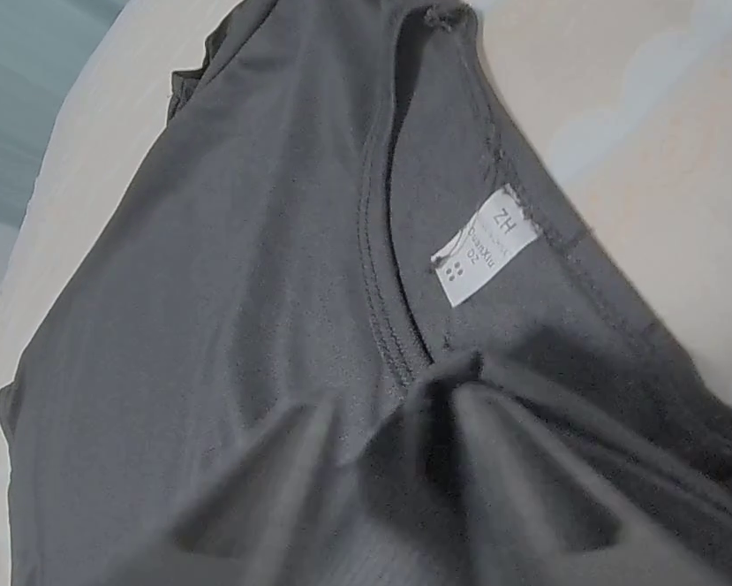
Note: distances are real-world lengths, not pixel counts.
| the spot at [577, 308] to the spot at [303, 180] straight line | 5 in |
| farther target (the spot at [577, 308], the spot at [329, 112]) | The spot at [329, 112] |
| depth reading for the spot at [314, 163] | 7 in |
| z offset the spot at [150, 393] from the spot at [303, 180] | 2 in |
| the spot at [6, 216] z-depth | 80 in |
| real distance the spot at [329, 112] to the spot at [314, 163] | 1 in |
